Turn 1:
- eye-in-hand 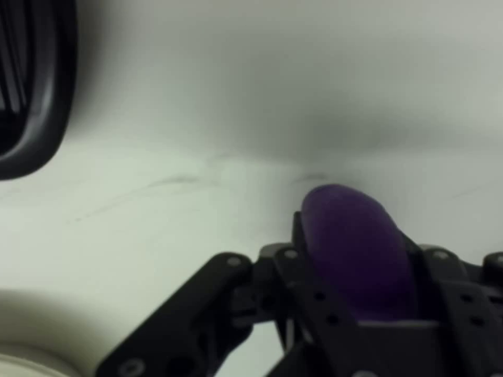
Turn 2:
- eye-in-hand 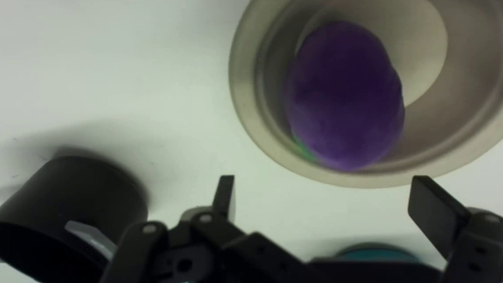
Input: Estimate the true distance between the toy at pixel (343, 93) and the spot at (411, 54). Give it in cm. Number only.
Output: 7.2
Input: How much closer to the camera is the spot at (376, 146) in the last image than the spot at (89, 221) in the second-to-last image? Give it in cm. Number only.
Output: 5.2
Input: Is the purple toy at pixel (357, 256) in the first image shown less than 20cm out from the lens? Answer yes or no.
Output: Yes.
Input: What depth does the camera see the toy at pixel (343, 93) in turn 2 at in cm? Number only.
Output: 14.9
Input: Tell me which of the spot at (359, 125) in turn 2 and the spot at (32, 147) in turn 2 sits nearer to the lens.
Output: spot at (359, 125) in turn 2
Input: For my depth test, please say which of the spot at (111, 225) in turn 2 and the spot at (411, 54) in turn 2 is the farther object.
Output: spot at (111, 225) in turn 2
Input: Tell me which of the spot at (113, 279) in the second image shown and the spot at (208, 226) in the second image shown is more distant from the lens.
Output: spot at (208, 226) in the second image shown
